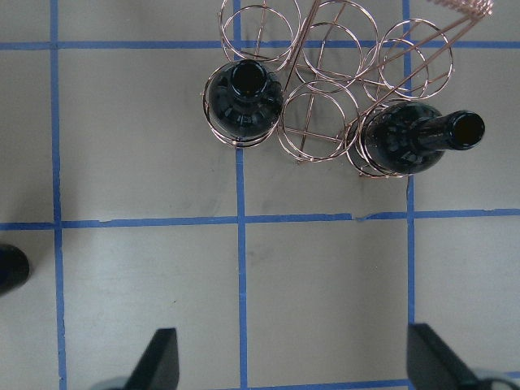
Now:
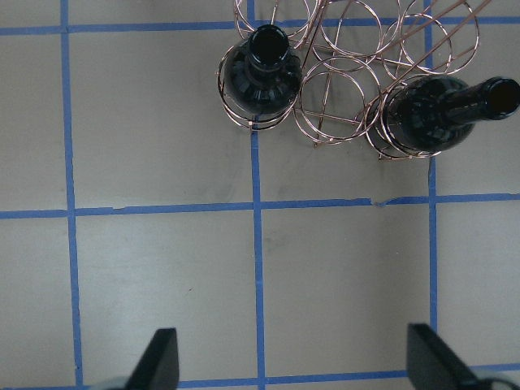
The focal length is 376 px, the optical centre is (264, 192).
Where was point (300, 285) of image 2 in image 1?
[282, 297]
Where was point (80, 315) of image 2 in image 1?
[64, 327]
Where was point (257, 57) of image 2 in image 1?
[237, 90]
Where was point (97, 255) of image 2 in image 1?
[83, 267]
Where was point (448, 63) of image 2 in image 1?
[424, 87]
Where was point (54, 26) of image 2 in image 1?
[43, 42]
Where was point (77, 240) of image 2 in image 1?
[63, 252]
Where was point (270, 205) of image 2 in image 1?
[254, 219]
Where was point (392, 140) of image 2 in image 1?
[369, 160]
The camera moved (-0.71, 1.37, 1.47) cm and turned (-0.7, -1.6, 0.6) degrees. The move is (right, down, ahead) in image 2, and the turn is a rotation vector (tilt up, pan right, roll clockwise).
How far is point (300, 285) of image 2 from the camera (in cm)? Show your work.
Same point in image 1: (282, 297)
Lens distortion: small
With the camera's turn undone = (282, 297) rotated by (0.7, 1.6, -0.6) degrees = (294, 292)
Shift in y = 292 - 285 = 7 px, too small to triangulate
Estimated depth ≈ 50.6 cm
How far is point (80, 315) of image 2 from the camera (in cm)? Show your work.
Same point in image 1: (64, 327)
Lens distortion: small
With the camera's turn undone = (64, 327) rotated by (0.7, 1.6, -0.6) degrees = (79, 322)
Shift in y = 322 - 315 = 7 px, too small to triangulate
Estimated depth ≈ 49.8 cm
